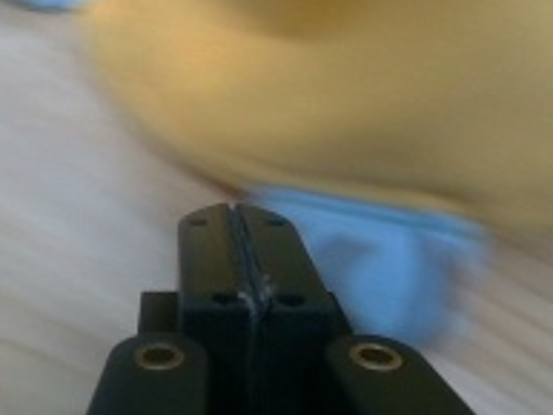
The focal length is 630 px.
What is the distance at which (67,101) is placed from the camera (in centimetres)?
15.0

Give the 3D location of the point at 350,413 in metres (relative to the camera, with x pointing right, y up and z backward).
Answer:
(0.008, -0.022, -0.068)

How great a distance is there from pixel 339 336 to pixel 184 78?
0.284ft

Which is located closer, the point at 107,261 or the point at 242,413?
the point at 242,413

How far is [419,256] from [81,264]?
0.226 ft

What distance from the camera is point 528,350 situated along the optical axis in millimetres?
148

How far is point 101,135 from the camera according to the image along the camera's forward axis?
14.8 cm

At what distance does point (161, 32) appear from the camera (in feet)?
0.496

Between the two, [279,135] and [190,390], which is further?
[279,135]

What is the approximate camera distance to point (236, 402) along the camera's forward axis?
0.081m

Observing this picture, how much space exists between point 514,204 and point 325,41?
53 mm

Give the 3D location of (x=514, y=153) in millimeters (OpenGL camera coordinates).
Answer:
(47, 11, -137)

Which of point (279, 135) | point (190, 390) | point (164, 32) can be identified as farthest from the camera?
point (164, 32)

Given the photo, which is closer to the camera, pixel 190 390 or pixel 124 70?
pixel 190 390

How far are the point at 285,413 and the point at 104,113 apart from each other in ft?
0.318

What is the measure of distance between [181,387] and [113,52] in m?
0.112

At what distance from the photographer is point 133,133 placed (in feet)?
0.494

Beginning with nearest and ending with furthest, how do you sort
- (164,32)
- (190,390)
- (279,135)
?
(190,390) → (279,135) → (164,32)

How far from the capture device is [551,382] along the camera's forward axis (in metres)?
0.146

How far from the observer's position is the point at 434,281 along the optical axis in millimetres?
121

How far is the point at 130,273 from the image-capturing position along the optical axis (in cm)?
13.3

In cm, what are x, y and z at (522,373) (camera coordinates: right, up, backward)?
(5.3, -3.6, -14.5)

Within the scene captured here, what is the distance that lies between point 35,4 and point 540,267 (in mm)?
143
